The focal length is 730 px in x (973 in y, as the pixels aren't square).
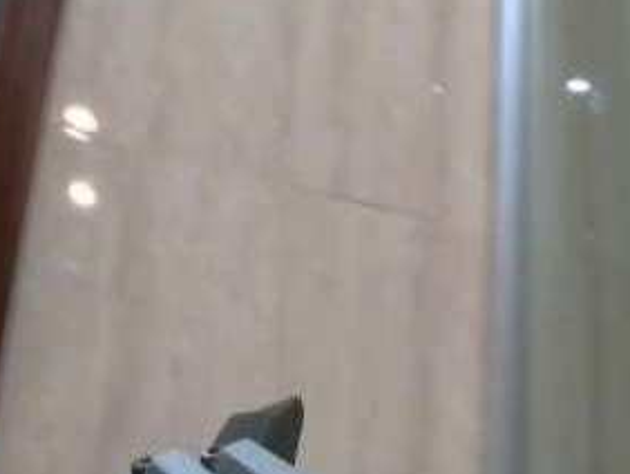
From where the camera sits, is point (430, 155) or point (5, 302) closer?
point (5, 302)

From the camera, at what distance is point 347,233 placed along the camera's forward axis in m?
0.822

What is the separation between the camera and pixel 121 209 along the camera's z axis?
29.99 inches

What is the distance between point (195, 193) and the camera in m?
0.783

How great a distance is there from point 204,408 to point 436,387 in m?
0.252

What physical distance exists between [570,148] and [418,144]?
18.1 centimetres

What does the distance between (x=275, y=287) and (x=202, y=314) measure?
0.253 feet

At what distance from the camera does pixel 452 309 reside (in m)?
0.841

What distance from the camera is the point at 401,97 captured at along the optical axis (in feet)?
2.862

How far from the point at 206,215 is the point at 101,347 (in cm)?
13.8

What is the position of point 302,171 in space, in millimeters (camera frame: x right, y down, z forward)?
(-10, -56, 820)

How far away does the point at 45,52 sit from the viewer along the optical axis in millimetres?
746

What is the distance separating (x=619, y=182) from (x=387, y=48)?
1.026 feet

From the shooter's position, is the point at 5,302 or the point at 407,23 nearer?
the point at 5,302

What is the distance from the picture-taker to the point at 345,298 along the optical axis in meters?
0.808

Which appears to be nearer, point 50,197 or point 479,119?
point 50,197

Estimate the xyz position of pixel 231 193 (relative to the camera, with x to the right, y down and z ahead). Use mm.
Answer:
(-84, -36, 793)

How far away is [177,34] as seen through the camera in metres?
0.807

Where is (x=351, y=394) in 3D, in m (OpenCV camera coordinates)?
(0.042, 0.125, 0.791)

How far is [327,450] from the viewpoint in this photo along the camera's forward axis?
2.541ft

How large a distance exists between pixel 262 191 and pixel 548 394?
0.351m
